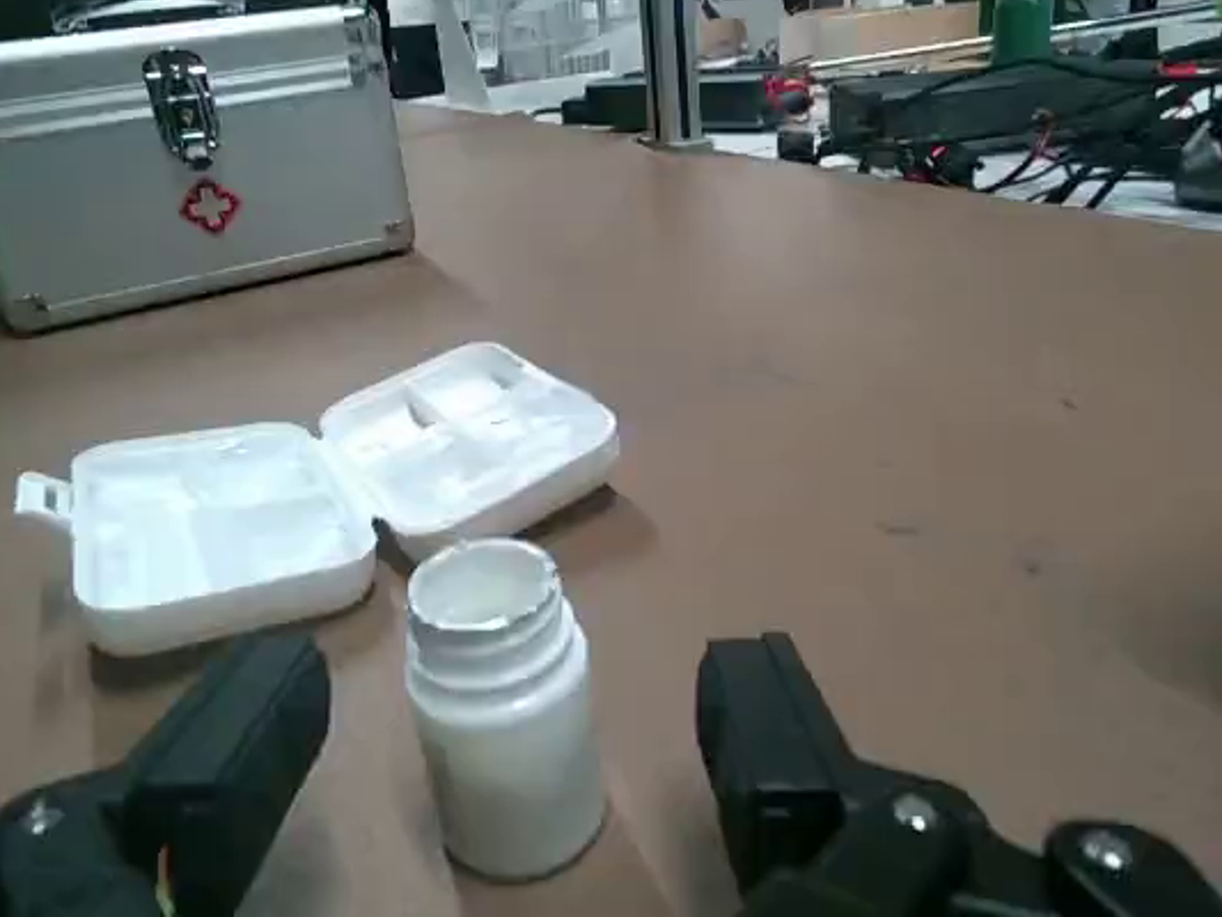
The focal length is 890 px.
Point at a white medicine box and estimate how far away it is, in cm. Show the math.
Location: (214, 533)
Opposite edges: (74, 567), (614, 420)
Size in pixels = sqrt((614 - 74)^2 + (567 - 420)^2) = 560 px
Actual size ≈ 15.1 cm
Distance = focal length * actual size / size in pixels = 890 * 15.1 / 560 = 24.0 cm
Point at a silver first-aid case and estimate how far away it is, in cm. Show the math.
Location: (138, 166)
Opposite edges: (145, 25), (196, 293)
Size in pixels = sqrt((196 - 145)^2 + (293 - 25)^2) = 273 px
Actual size ≈ 15.4 cm
Distance = focal length * actual size / size in pixels = 890 * 15.4 / 273 = 50.2 cm
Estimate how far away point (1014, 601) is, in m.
0.21
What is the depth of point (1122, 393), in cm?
30.8
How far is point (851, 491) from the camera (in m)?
0.27
